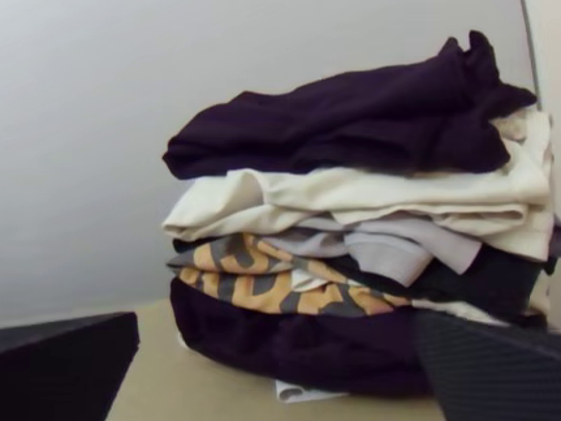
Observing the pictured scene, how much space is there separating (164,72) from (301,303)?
44.3 cm

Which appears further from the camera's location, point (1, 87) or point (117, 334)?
point (1, 87)

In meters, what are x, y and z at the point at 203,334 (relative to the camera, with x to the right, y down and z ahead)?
(-0.067, 0.109, 0.379)

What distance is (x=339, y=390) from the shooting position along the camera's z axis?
0.971 feet

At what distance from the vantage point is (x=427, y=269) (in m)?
0.28

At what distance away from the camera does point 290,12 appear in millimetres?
628

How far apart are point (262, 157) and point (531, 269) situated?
8.65 inches

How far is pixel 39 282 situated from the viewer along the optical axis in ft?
2.19

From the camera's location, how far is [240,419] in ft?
0.99

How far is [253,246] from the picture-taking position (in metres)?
0.36

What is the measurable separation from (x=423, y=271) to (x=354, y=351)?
71 mm

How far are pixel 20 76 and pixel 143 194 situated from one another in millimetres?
285

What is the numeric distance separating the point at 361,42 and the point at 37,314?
697 millimetres

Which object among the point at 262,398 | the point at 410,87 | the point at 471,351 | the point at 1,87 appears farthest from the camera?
the point at 1,87

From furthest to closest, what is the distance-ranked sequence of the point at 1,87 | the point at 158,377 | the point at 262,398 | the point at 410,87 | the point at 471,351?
the point at 1,87, the point at 158,377, the point at 262,398, the point at 410,87, the point at 471,351

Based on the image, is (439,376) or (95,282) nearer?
(439,376)

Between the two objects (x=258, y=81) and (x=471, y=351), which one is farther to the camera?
(x=258, y=81)

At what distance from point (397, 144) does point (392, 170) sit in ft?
0.06

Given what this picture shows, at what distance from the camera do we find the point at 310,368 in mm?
298

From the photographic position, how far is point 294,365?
305 mm

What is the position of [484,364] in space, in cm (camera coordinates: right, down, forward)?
(3.8, 2.9, 7.5)

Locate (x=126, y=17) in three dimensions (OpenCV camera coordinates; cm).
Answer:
(-23.2, -29.1, 60.3)

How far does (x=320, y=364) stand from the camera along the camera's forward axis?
0.29 m
